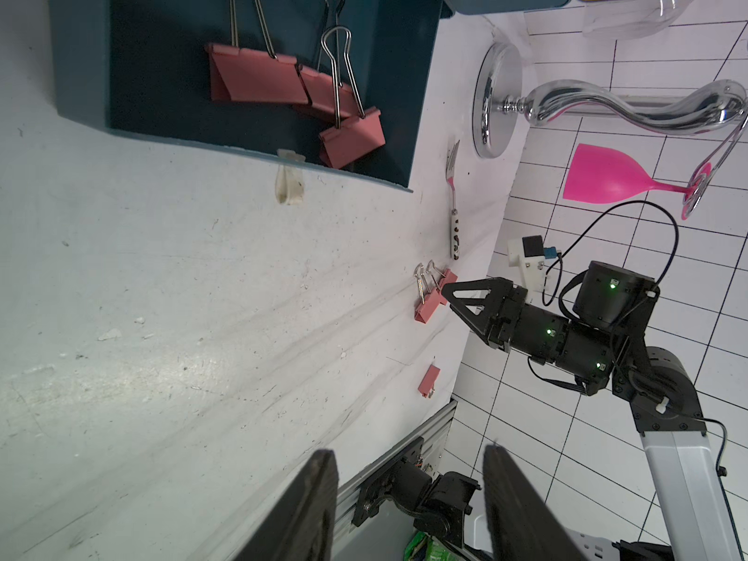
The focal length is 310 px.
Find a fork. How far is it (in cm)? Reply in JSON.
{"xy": [453, 153], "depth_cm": 42.6}
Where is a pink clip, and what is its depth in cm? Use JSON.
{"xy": [428, 382], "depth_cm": 58.8}
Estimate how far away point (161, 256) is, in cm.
17.7
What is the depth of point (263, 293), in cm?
24.1
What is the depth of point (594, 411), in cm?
68.6
